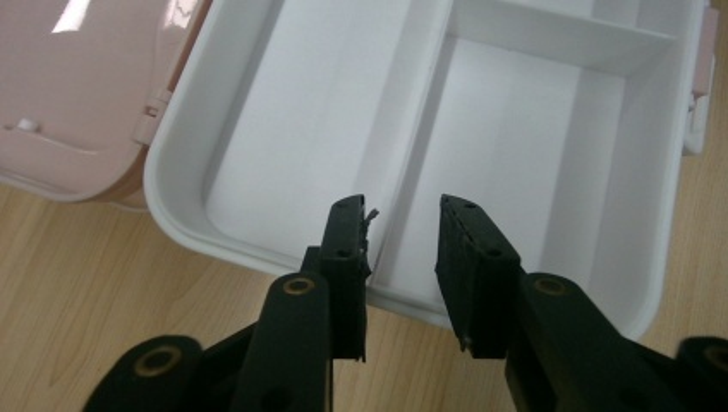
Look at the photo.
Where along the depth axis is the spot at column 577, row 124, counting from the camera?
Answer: 14.5 cm
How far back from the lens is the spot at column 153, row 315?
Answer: 23.6 cm
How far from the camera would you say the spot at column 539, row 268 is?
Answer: 13.6 cm
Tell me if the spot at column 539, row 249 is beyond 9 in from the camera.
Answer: No
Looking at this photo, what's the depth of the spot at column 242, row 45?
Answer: 15.1 cm
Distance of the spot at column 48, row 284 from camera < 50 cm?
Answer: Yes
